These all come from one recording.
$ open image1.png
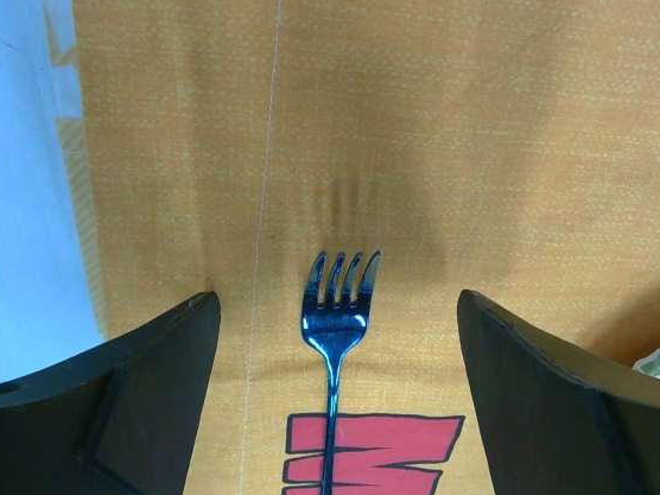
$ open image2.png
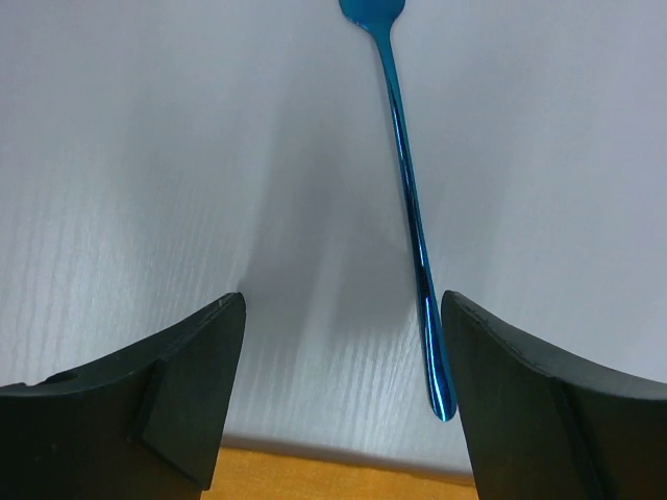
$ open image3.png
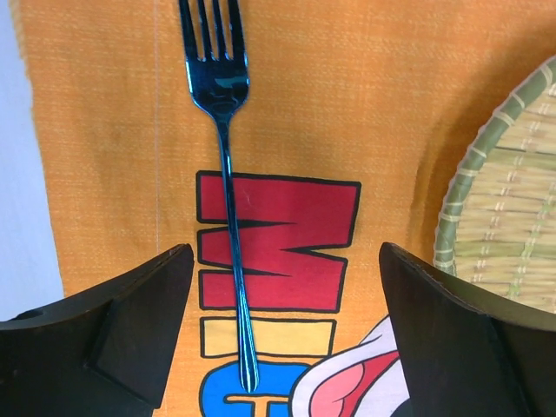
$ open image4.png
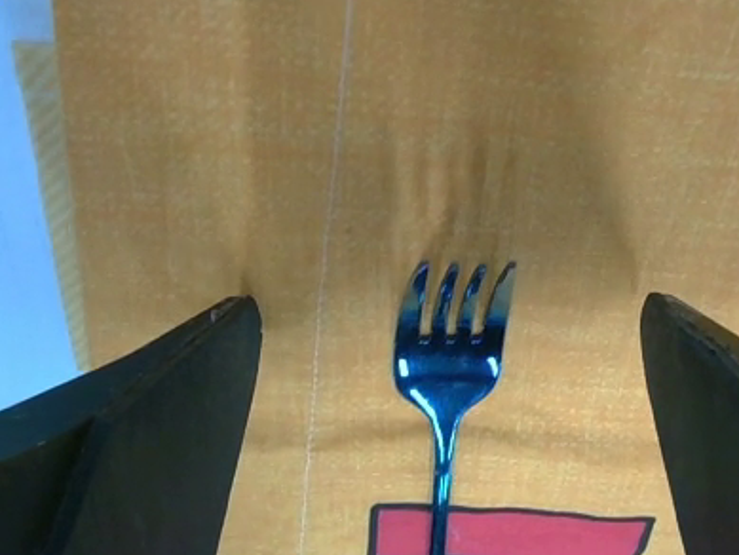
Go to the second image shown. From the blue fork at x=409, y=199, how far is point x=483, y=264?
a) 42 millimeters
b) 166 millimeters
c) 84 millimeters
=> a)
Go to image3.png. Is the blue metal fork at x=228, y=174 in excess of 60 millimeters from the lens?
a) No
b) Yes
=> b)
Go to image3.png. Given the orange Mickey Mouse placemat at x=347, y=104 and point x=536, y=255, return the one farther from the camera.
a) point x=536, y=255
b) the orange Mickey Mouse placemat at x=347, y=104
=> a)
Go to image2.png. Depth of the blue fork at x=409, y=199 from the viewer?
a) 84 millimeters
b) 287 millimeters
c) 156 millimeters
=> c)
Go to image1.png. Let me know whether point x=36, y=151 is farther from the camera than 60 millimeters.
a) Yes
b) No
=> a)
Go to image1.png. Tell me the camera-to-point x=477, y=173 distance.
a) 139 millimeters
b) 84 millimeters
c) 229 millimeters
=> a)
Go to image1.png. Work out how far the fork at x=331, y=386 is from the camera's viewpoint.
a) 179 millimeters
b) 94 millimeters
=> a)
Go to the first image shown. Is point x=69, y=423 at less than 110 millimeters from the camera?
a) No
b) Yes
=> b)
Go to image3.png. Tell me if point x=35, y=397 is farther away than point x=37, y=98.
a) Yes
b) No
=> b)
